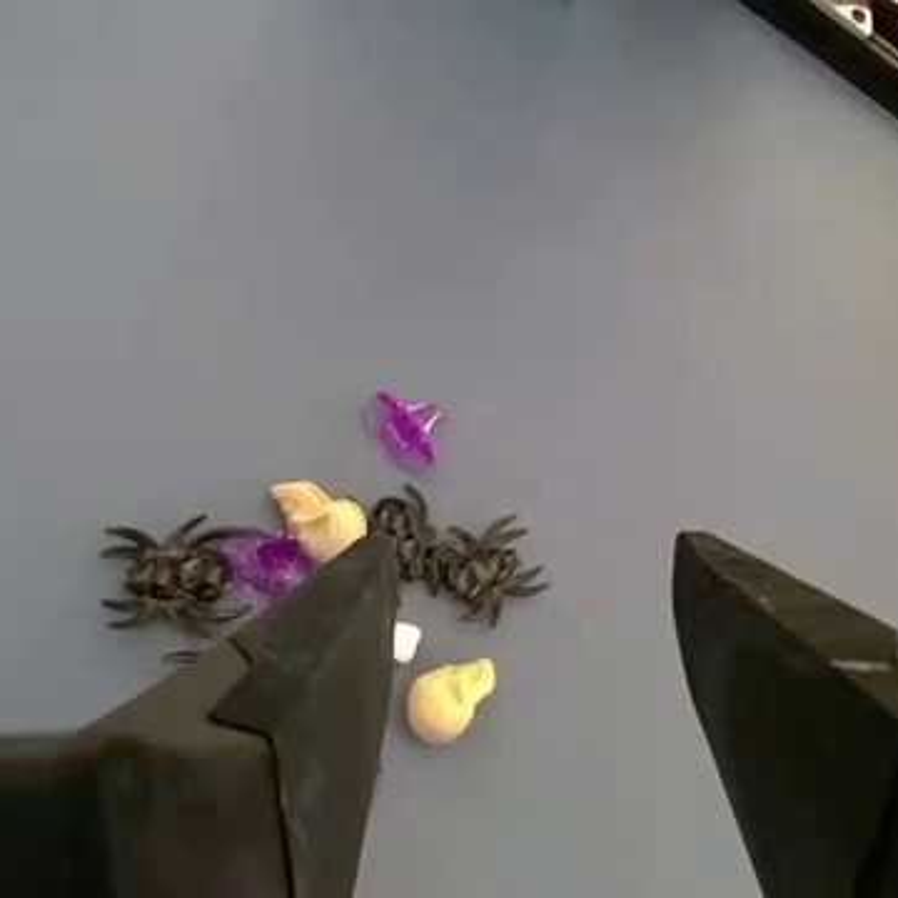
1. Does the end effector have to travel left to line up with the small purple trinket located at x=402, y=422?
Yep.
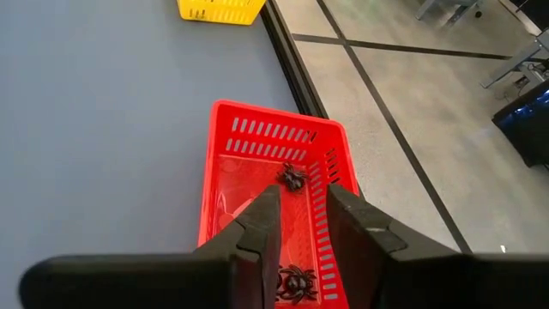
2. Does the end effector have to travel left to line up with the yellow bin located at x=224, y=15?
Yep.
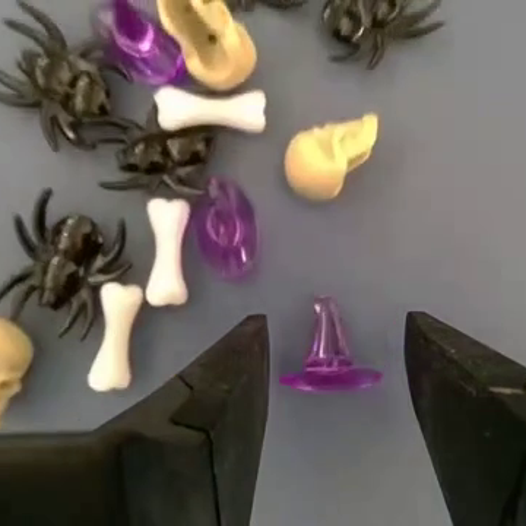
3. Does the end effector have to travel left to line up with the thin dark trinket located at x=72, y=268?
Yep.
